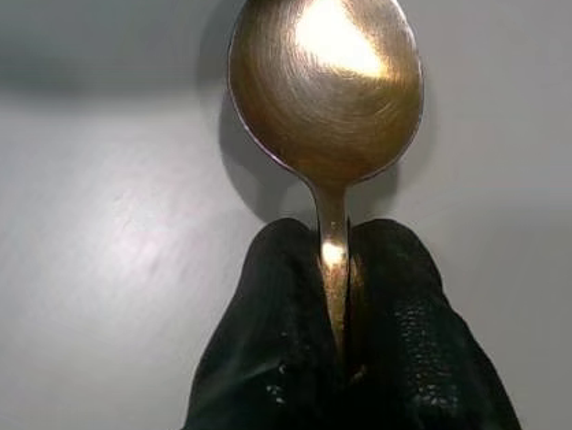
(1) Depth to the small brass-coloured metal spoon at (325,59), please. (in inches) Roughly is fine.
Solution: I'd say 4 in.
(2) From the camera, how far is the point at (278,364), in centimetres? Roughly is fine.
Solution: Approximately 6 cm.
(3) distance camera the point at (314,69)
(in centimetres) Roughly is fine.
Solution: Approximately 11 cm.
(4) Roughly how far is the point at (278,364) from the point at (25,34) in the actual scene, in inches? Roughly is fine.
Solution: Somewhere around 4 in.
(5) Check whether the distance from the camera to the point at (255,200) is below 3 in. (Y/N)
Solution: N
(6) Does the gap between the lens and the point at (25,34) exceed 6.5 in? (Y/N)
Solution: N
